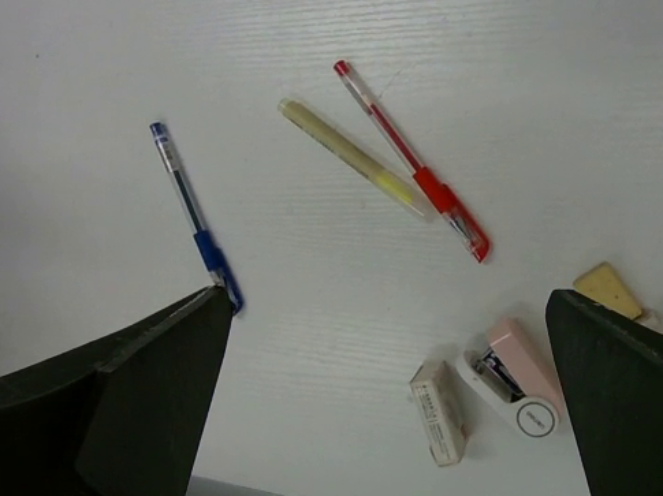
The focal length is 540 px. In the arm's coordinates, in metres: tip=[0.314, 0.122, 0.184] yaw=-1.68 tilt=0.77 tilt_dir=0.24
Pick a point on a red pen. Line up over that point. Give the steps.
Red pen: at (439, 193)
Going straight down, the gripper lands at: (486, 218)
Error right in the image ≈ -0.027 m
Error up in the image ≈ 0.015 m
Image right, in the arm's axes = (cos(yaw), sin(yaw)) = (cos(-1.68), sin(-1.68)) = (-0.109, -0.994)
Image up, in the arm's axes = (-sin(yaw), cos(yaw)) = (0.994, -0.109)
Move = error right × image right + error up × image up = -0.027 × (-0.109, -0.994) + 0.015 × (0.994, -0.109) = (0.018, 0.025) m
Goal = tip + move = (0.314, 0.122) + (0.018, 0.025) = (0.332, 0.147) m
Distance to move = √(0.018² + 0.025²) = 0.031 m
Lined up already (within 0.02 m)? 0.031 ≥ 0.02, so no
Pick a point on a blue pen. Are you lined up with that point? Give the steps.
Blue pen: at (212, 254)
Going straight down, the gripper lands at: (486, 218)
Error right in the image ≈ -0.190 m
Error up in the image ≈ -0.031 m
Image right, in the arm's axes = (cos(yaw), sin(yaw)) = (cos(-1.68), sin(-1.68)) = (-0.109, -0.994)
Image up, in the arm's axes = (-sin(yaw), cos(yaw)) = (0.994, -0.109)
Move = error right × image right + error up × image up = -0.190 × (-0.109, -0.994) + (-0.031) × (0.994, -0.109) = (-0.010, 0.192) m
Goal = tip + move = (0.314, 0.122) + (-0.010, 0.192) = (0.304, 0.314) m
Distance to move = √((-0.010)² + 0.192²) = 0.192 m
Lined up (within 0.02 m)? 0.192 ≥ 0.02, so no
